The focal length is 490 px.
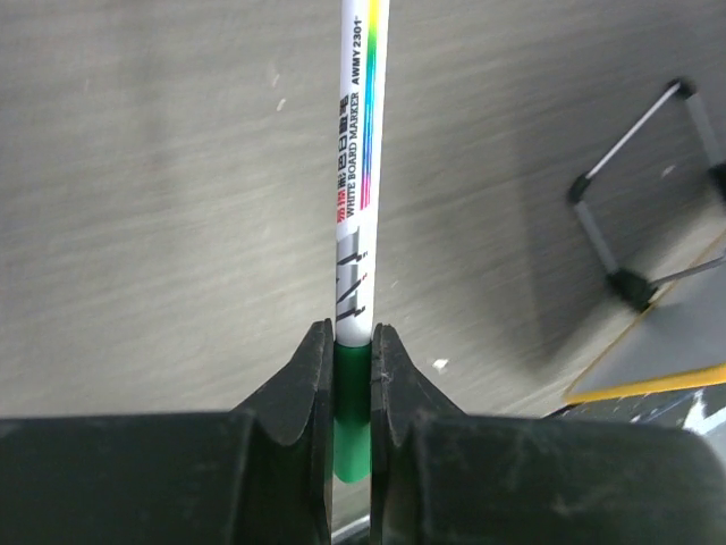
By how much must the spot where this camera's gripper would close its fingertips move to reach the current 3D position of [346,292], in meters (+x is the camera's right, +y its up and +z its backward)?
(0.000, 0.014, 0.031)

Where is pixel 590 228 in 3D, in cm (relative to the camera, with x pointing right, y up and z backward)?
(19.5, 3.7, -42.2)

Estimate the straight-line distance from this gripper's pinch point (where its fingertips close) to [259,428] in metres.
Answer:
0.11

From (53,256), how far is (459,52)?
11.19 inches

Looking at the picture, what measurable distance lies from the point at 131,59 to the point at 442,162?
0.674ft

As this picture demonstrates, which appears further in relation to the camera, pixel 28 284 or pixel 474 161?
pixel 474 161

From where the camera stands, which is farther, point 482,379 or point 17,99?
point 482,379

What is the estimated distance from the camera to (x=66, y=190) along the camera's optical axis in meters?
0.26

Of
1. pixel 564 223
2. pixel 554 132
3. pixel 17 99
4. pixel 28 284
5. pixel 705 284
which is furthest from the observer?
pixel 564 223

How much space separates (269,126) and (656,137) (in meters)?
0.34

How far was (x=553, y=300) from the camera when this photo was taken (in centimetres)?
42.5

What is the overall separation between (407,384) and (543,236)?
34.4cm

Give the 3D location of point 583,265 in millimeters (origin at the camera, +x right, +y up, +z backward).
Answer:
(193, 6, -430)

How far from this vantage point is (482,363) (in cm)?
40.9

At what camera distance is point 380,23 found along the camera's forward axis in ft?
0.34

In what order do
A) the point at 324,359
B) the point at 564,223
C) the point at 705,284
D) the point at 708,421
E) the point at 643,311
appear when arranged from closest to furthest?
the point at 324,359
the point at 705,284
the point at 564,223
the point at 643,311
the point at 708,421

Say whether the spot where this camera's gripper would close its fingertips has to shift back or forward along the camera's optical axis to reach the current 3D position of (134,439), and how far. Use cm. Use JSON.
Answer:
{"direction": "back", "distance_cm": 11.6}

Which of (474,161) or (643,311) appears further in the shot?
(643,311)

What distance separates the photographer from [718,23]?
0.43 metres

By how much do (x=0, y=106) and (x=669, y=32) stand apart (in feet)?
1.58

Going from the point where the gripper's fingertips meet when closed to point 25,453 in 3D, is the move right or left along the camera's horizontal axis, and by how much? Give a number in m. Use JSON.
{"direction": "left", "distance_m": 0.019}

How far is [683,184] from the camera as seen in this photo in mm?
459

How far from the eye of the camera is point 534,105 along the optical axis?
0.37 m

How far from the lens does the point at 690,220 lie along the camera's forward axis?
0.47 m

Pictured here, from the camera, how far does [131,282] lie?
28.5 centimetres

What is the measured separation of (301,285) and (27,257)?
15.6cm

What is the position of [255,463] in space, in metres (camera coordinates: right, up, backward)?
(-0.008, -0.014, -0.035)
